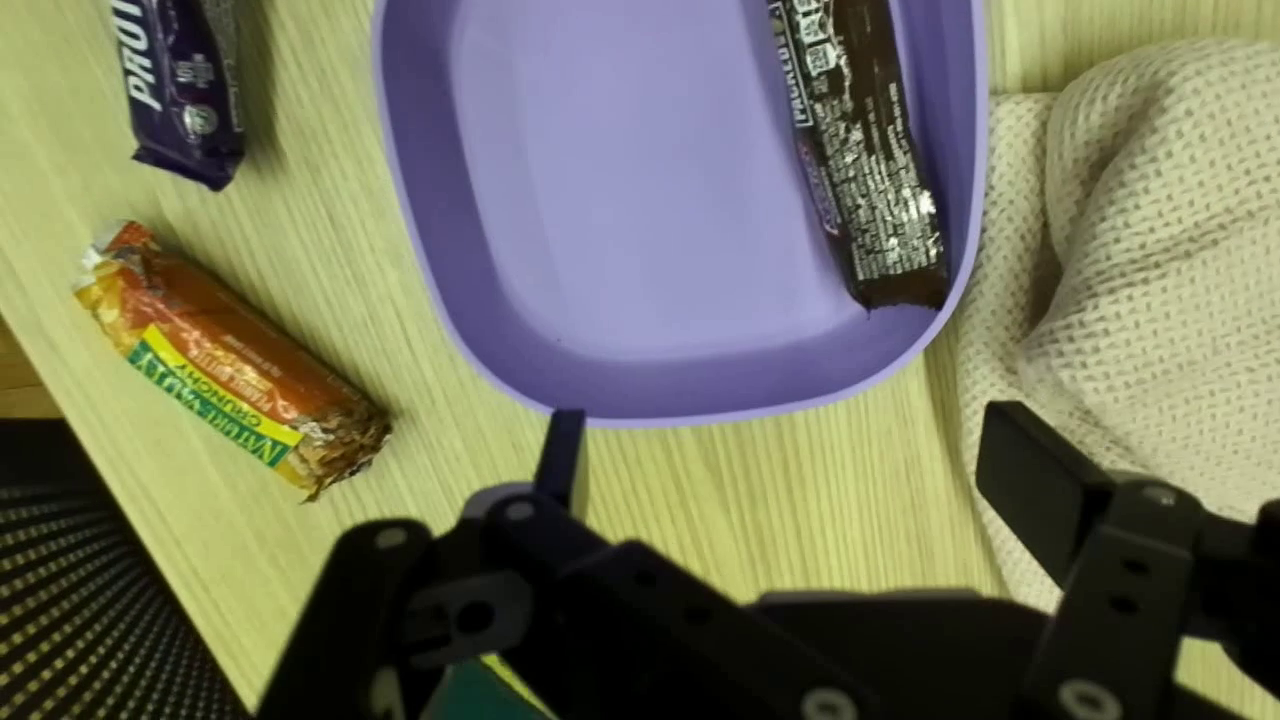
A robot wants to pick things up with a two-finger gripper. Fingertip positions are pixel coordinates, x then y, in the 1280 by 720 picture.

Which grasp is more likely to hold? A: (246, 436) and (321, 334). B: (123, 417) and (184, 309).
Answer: A

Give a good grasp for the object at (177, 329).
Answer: [[123, 367], [250, 249]]

